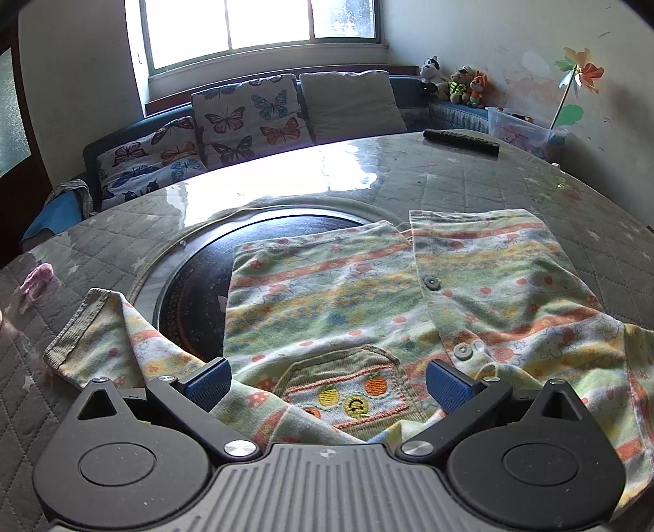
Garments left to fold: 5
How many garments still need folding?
5 garments
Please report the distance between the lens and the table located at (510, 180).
0.401 meters
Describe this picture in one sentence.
An open gripper is over a colorful piece of child-sized clothing laid on a table, with a cushioned sofa, a few soft toys and a pinwheel by a window behind it.
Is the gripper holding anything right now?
The gripper's jaws are open and it does not appear to be holding anything.
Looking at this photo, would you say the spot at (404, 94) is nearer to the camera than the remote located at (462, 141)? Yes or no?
no
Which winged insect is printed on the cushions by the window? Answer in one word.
Butterfly
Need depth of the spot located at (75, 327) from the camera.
0.223 meters
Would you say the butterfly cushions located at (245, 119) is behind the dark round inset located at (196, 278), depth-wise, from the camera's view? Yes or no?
yes
